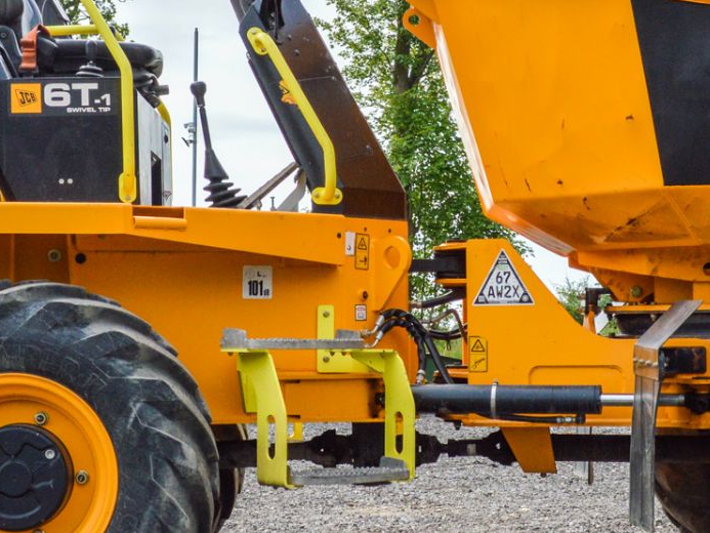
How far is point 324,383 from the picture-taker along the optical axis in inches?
234

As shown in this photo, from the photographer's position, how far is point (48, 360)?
17.0 feet

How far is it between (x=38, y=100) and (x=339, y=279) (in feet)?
4.26

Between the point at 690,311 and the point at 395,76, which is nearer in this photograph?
the point at 690,311

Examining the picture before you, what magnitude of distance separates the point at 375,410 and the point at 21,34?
1993 millimetres

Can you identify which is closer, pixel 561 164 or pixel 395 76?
pixel 561 164

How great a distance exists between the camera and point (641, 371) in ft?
18.5

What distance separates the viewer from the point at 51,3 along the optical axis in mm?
6417

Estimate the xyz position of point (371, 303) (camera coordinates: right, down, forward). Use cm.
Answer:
(6, 14, 600)

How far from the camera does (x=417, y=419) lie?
19.5 ft

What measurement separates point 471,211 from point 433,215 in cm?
25

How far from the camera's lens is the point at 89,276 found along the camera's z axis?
5879 millimetres

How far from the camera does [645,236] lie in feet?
19.4

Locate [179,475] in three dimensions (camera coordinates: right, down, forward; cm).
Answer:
(-57, 67, 511)

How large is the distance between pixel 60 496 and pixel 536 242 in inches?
88.6

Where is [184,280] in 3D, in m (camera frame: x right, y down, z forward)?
(-0.64, 0.05, 5.89)

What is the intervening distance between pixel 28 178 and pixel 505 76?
70.3 inches

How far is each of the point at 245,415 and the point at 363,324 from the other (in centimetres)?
56

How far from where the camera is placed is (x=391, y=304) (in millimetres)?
6163

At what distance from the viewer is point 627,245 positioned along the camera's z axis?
19.6 ft

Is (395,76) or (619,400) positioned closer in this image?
(619,400)
